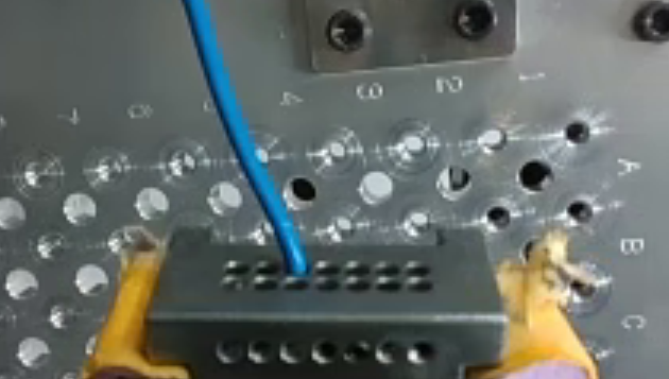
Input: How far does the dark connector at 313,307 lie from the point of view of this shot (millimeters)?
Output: Around 116 millimeters
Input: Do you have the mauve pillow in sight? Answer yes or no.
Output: No
